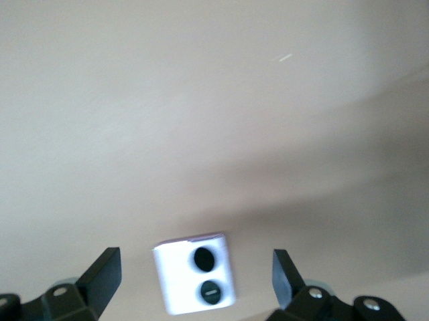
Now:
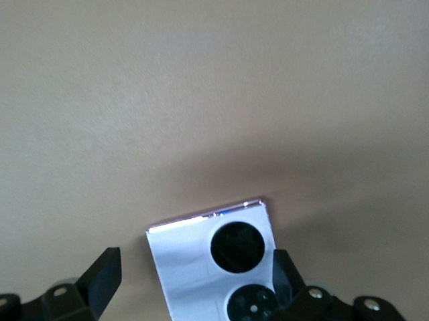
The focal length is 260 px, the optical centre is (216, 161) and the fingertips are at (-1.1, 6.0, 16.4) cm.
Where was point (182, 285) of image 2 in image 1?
[173, 281]
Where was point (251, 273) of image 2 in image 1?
[209, 273]
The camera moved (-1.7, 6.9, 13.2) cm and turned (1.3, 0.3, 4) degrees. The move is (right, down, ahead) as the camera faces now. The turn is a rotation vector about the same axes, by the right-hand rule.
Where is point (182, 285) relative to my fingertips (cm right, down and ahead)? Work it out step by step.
Match in image 1: (173, 281)
Lens distortion: small
Corrected for the turn = (173, 281) rotated by (-1.3, -0.3, -4) degrees = (180, 291)
Shift in y = 291 − 285 = 6 px, too small to triangulate
Depth by eye ≈ 16.0 cm
Right of the camera = (x − centre x) × depth ÷ focal length = (182 − 216) × 16.0 ÷ 260 = -2.1 cm
Down from the camera = (y − centre y) × depth ÷ focal length = (285 − 161) × 16.0 ÷ 260 = 7.6 cm
Offset = (right, down, depth) − fingertips = (-2.1, 7.6, 16.0) − (-1.1, 6.0, 16.4) = (-1.0, 1.6, -0.4) cm
Between the fingers? maybe
